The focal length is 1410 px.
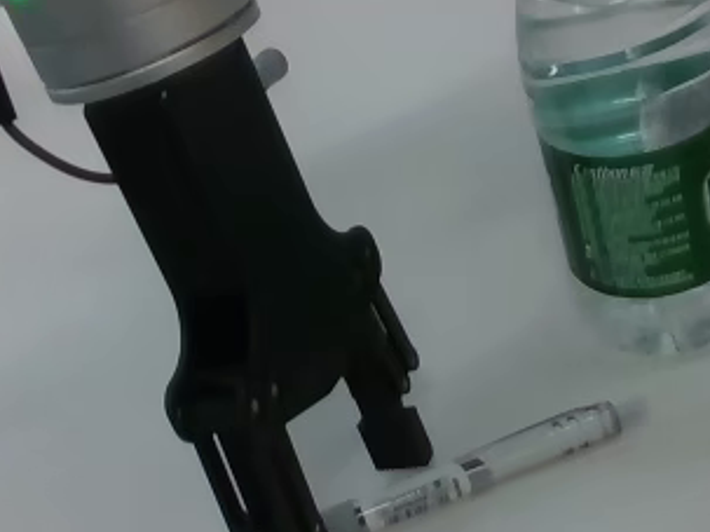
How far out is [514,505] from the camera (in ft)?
1.391

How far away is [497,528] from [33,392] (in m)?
0.205

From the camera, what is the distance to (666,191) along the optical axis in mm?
412

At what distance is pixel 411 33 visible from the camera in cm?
67.6

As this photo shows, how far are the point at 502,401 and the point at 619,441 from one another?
4.5 centimetres

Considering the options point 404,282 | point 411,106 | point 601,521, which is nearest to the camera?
point 601,521

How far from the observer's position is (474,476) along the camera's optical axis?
1.399 ft

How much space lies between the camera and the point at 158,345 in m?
0.539

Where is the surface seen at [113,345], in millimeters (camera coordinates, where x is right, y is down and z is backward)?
(-92, 31, -546)

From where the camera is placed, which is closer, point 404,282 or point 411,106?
point 404,282

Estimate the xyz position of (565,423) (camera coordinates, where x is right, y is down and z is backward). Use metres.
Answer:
(0.065, 0.048, -0.433)

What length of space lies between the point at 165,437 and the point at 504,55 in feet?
0.815

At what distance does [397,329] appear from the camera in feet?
1.364

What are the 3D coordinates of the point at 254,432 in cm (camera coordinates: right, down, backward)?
(-2.5, 4.2, -35.2)

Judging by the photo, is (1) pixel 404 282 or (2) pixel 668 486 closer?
(2) pixel 668 486

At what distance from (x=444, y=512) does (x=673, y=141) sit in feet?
0.426

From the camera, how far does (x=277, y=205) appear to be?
357 mm

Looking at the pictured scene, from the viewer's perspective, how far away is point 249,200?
350 millimetres

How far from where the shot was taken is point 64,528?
1.551 ft

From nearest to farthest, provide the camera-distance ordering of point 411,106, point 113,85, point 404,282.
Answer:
point 113,85
point 404,282
point 411,106

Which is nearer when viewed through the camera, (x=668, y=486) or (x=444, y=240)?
(x=668, y=486)

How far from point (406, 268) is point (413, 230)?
23mm

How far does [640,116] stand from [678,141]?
14 mm
